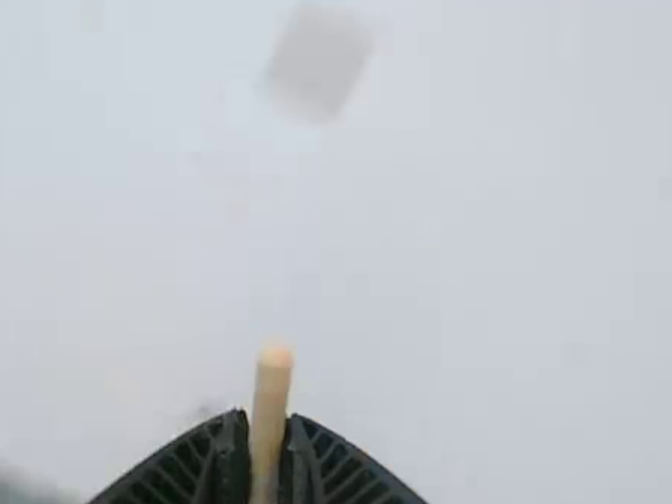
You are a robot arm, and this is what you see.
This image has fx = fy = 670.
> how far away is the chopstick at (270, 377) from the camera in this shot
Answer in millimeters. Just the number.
124
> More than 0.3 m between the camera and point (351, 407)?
Yep
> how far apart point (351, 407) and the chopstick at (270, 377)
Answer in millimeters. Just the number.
398
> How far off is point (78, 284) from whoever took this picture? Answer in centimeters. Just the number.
47.6
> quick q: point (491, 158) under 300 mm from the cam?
Nope
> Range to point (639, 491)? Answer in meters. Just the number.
0.538
